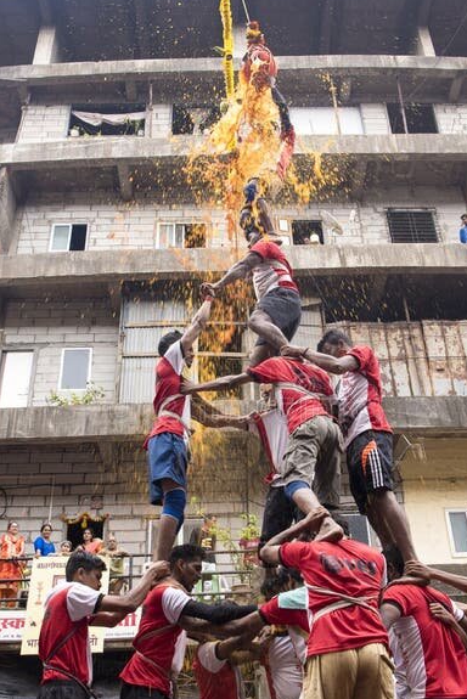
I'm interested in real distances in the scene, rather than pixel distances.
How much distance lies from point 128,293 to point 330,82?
8606mm

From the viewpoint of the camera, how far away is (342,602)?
14.4ft

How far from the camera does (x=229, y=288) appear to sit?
17007 mm

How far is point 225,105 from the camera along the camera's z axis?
20.2m

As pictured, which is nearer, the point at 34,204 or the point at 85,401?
the point at 85,401

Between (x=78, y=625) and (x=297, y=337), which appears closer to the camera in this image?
(x=78, y=625)

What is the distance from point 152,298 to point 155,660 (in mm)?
12851

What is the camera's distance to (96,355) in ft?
57.9

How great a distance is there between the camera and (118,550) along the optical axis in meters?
14.1

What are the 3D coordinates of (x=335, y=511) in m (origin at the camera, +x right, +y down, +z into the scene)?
(0.98, 1.56, 6.97)

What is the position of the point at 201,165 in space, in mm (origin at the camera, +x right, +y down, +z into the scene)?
(-811, -4630, 18988)

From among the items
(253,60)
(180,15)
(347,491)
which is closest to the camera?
(253,60)

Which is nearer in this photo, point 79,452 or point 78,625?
point 78,625

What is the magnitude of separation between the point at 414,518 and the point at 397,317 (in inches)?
210

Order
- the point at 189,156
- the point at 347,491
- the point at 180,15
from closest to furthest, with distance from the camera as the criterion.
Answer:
the point at 347,491, the point at 189,156, the point at 180,15

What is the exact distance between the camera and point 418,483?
16.2 metres

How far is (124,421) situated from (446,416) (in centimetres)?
672

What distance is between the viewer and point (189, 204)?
19.6 m

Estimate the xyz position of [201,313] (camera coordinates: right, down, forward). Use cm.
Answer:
(-32, -36, 747)

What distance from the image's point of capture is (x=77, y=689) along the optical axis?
4.80 m

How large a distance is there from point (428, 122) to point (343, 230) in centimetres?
495

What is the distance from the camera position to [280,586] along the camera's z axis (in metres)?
6.46

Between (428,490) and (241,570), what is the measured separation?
5.74 metres
